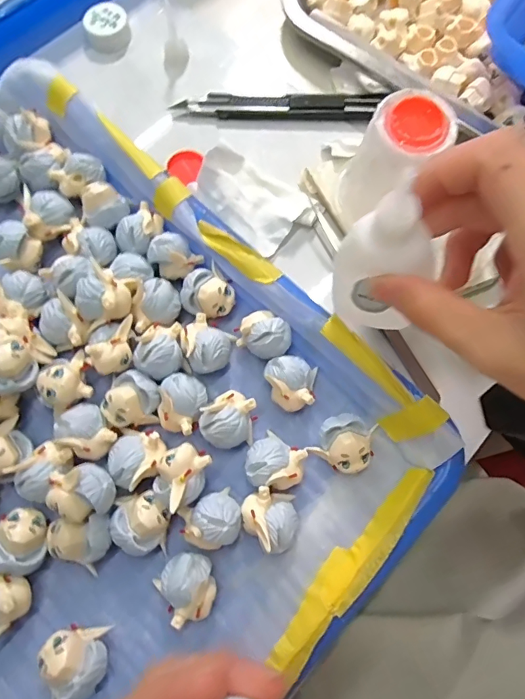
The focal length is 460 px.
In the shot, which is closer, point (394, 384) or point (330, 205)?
point (394, 384)

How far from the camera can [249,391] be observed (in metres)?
0.25

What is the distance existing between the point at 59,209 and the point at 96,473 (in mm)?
148

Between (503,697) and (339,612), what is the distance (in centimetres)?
11.9

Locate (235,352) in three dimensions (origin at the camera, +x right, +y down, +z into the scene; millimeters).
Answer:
(-15, 2, 255)

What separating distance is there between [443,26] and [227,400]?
287 mm

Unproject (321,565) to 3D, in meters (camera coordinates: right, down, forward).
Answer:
(0.027, 0.098, 0.208)

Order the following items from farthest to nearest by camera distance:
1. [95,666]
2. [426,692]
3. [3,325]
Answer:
[426,692] → [3,325] → [95,666]

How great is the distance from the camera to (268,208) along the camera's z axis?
27.5cm

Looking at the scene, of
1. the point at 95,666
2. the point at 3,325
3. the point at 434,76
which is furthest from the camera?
the point at 434,76

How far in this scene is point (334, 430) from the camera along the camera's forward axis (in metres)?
0.22

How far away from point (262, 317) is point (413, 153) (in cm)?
10.6

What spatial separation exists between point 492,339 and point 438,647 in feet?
0.67

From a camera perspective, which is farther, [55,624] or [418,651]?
[418,651]

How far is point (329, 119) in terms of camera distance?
0.30 meters

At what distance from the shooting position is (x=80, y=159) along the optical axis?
26.0cm

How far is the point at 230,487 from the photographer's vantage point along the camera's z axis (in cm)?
23.3

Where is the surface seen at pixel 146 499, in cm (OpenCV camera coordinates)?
(-5.4, 7.0, 21.4)

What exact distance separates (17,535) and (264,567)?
0.11 m

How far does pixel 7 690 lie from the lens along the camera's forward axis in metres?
0.20

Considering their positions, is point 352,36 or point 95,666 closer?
point 95,666

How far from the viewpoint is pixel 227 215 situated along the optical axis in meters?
0.27

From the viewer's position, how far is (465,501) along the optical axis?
14.09 inches
